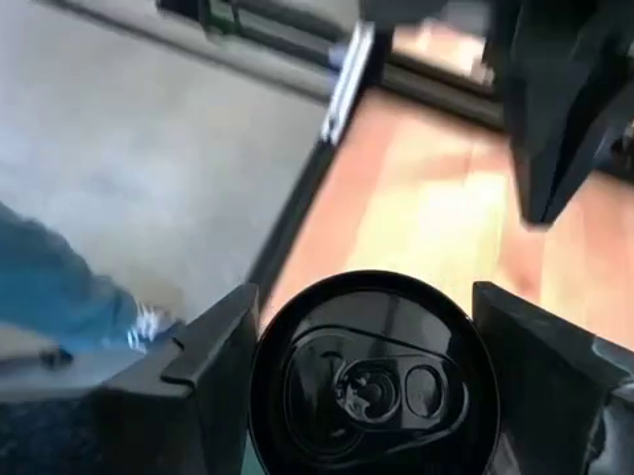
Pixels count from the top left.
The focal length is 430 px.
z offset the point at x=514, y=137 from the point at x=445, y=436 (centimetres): 9.2
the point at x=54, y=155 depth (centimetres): 142.8
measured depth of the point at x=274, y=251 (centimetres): 39.9
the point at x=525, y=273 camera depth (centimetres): 42.6
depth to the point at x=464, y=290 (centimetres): 40.4
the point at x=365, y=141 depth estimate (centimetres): 49.5
